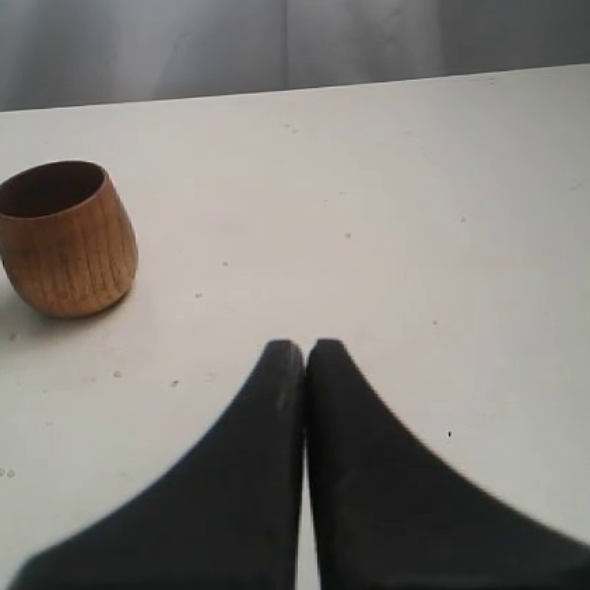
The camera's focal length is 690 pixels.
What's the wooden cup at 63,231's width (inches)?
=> ~2.9 inches
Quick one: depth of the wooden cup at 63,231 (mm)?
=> ~373 millimeters
